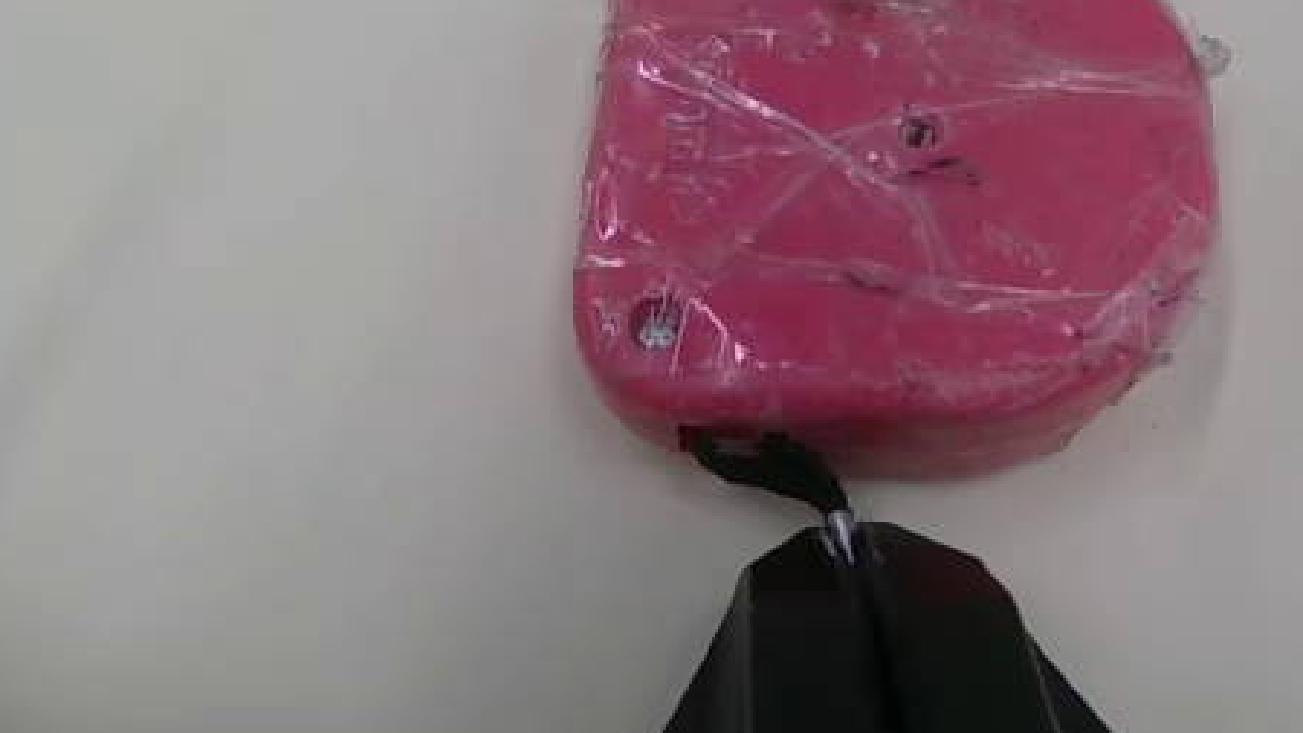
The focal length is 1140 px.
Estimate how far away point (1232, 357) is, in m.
0.116
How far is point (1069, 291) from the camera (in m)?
0.098
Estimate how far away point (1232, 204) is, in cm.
12.3
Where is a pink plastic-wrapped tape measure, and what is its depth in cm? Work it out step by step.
Pixel: (904, 163)
Edges: (590, 167), (1215, 189)
Apparent size = sqrt((1215 - 590)^2 + (189 - 167)^2) = 625 px
Real size ≈ 5.7 cm
Distance = focal length * real size / apparent size = 1140 * 5.7 / 625 = 10.4 cm
